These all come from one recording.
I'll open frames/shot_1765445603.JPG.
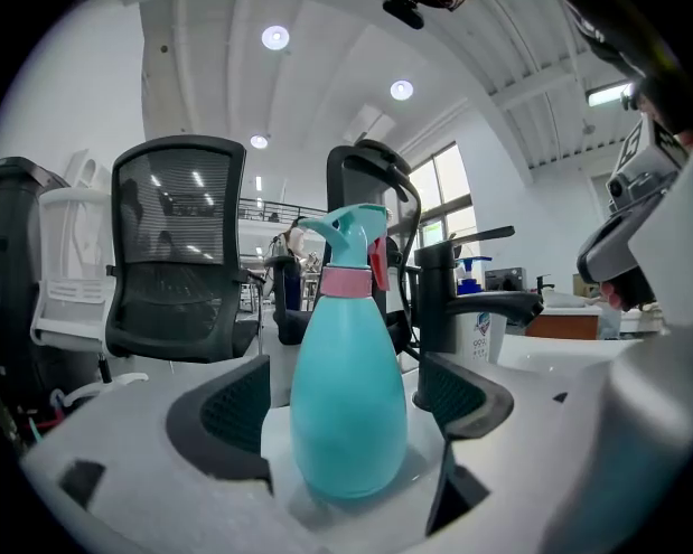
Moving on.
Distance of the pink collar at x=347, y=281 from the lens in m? 0.08 metres
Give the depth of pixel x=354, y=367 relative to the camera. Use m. 0.07 metres
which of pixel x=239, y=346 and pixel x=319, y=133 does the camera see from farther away pixel x=319, y=133
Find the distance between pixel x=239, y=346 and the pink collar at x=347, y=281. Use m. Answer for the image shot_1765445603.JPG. 0.51 metres
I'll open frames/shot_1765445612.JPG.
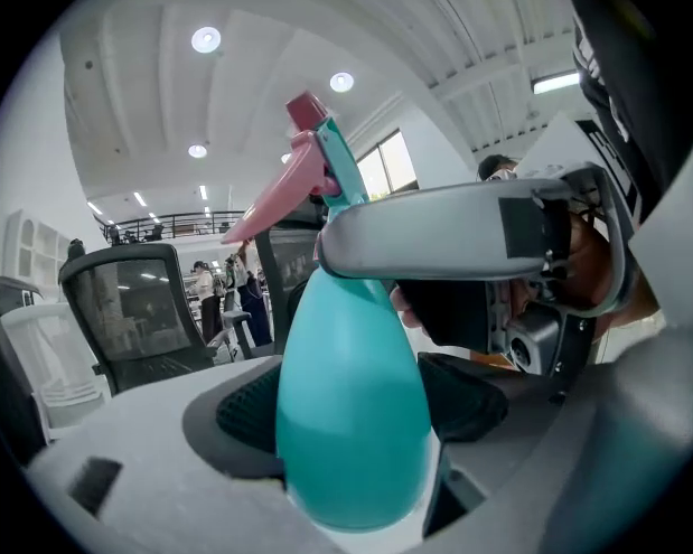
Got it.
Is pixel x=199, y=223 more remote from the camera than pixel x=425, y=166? yes
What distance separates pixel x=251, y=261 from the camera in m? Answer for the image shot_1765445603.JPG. 5.18 metres
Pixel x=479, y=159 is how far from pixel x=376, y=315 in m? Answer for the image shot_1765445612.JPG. 3.98 metres
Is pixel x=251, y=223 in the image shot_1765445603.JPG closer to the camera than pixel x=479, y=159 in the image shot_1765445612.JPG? no
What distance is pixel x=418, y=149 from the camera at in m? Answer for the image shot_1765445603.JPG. 3.87 metres
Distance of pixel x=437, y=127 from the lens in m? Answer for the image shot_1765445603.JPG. 3.08 metres
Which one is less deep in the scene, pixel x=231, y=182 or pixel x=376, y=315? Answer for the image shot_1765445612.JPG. pixel x=376, y=315
